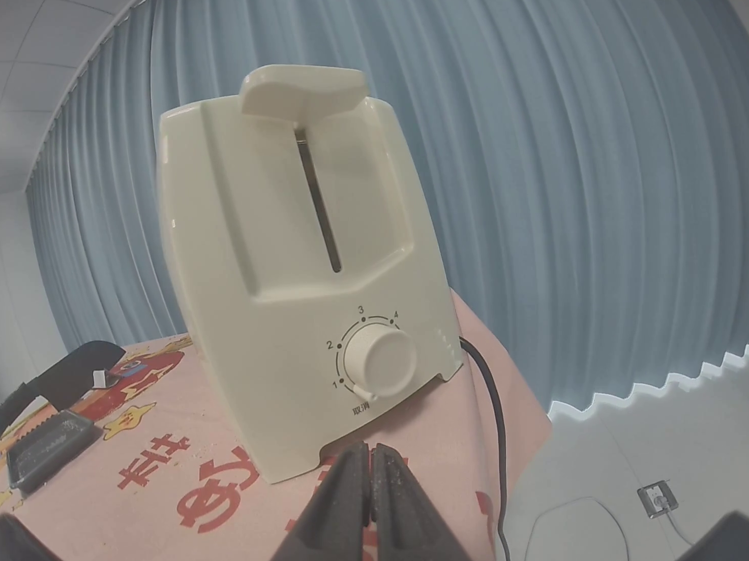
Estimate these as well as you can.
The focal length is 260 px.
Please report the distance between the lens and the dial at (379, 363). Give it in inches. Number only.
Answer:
4.0
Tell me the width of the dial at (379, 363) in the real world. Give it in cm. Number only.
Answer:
3.1
